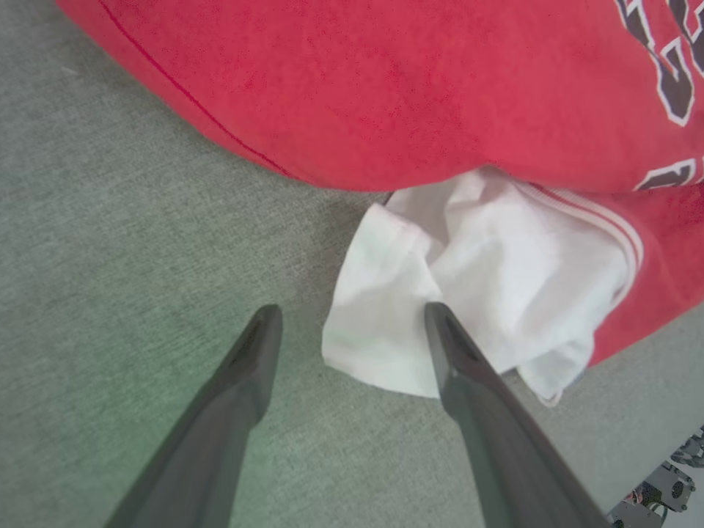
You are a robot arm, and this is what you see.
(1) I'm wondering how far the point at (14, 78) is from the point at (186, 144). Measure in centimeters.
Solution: 5.2 cm
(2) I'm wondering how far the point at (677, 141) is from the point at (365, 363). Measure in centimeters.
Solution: 13.8 cm
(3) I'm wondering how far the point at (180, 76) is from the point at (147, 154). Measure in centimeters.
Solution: 3.4 cm
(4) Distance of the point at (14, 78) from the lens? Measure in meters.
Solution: 0.106 m
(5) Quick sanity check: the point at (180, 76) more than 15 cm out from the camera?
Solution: no
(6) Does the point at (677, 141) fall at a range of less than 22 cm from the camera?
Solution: yes
